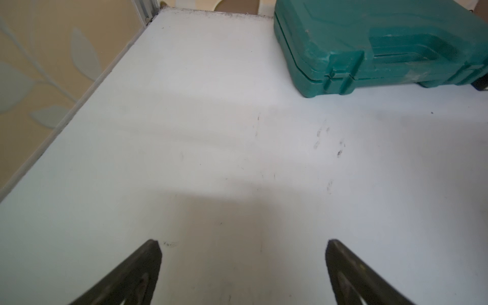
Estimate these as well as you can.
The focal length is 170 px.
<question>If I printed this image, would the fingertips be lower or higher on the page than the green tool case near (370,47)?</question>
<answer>In the image, the fingertips appear lower than the green tool case near (370,47).</answer>
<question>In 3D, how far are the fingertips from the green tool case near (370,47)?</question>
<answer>21.7 cm from the fingertips.</answer>
